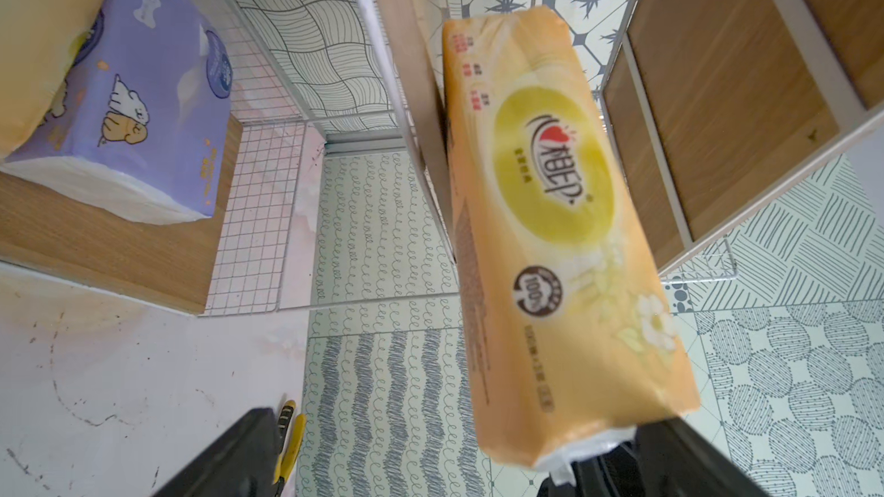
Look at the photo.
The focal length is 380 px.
**Say right or left: where are the gripper jaws relative to the yellow-orange tissue box located at (555, 234) in the photo?**
left

**To avoid a collision with the purple box located at (150, 101), should the gripper sidestep left or right?**
right

**Would the gripper's fingertips be past the purple box located at (150, 101) after a 9 cm push forward?**
no

**Judging by depth from the camera, is the yellow-orange tissue box located at (555, 234) farther or closer than the purple box located at (150, 101)?**
closer

**Toward the yellow-orange tissue box located at (555, 234), does the purple box located at (150, 101) need to move up or down in the image?**
down

